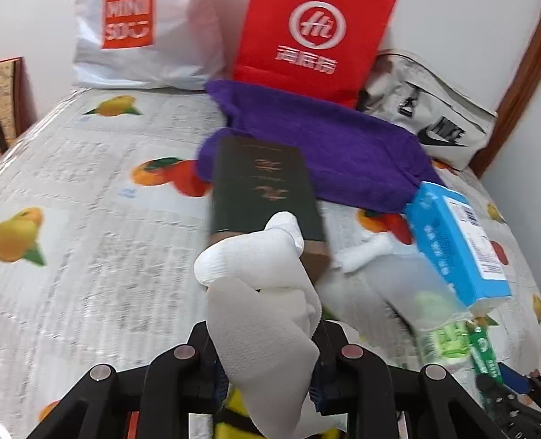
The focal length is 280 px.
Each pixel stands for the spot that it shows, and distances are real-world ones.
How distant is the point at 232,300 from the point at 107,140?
0.30m

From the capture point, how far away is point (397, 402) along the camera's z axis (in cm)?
6.2

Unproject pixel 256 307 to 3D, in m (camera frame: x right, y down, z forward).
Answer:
(-0.004, 0.026, 0.079)

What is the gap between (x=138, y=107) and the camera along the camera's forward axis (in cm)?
34.2

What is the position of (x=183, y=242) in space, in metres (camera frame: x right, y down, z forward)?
(-0.072, 0.019, 0.222)

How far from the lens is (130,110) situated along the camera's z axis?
33.3cm

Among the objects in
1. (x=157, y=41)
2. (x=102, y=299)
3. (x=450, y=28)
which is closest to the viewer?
(x=102, y=299)

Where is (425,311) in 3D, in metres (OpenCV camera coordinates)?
(0.146, 0.085, 0.222)

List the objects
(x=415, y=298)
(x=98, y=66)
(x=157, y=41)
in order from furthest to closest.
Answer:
1. (x=98, y=66)
2. (x=157, y=41)
3. (x=415, y=298)

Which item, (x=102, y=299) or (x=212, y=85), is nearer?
(x=102, y=299)

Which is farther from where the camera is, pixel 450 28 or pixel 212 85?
pixel 450 28

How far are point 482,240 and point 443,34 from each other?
512 mm

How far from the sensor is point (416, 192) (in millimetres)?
316

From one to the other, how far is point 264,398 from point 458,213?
0.30 meters

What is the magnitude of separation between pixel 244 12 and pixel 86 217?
456mm

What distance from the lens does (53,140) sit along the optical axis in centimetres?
25.8

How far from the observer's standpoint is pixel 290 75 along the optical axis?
16.91 inches

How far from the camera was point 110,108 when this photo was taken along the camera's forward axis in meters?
0.33

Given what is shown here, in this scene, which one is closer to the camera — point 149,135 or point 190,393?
point 190,393

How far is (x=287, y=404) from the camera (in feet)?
0.24

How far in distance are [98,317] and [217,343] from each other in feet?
0.44

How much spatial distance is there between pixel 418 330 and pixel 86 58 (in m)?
0.56

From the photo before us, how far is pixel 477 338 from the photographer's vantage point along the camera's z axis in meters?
0.22
